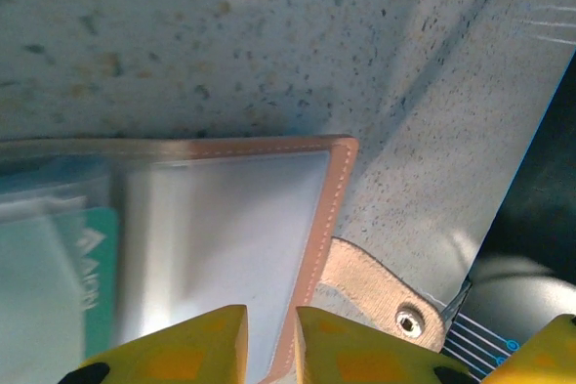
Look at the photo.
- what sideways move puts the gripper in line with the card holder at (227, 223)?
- 1.1 cm to the left
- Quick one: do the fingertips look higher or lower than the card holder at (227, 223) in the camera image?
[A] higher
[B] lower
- B
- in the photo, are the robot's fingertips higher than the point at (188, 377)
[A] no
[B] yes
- B
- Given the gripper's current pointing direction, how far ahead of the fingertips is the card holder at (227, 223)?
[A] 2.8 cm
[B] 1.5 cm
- B
